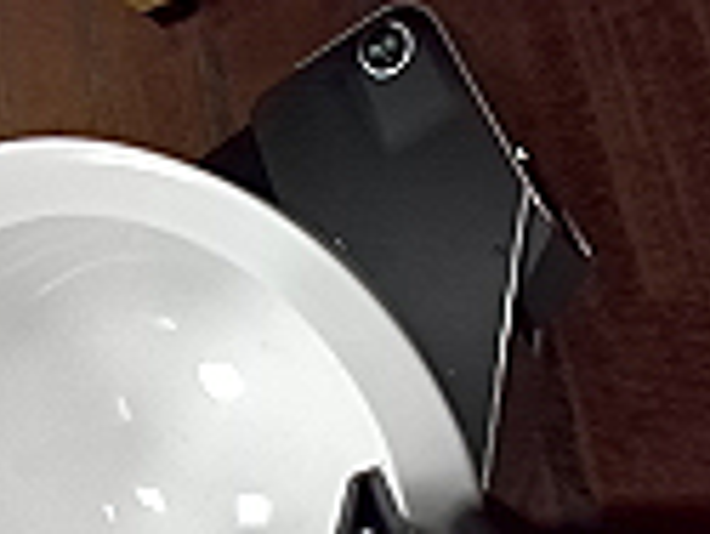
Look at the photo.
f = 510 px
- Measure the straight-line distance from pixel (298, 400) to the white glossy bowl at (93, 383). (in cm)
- 7.3 centimeters or so.
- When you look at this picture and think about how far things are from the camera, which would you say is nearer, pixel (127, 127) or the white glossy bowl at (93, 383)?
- The white glossy bowl at (93, 383) is nearer.
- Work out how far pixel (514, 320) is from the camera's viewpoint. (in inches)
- About 17.8 inches.
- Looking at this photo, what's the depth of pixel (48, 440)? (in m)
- Close to 0.170 meters.
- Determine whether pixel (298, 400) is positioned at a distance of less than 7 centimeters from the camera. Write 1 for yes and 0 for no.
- 0
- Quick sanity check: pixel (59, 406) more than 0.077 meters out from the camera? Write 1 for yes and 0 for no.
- 1
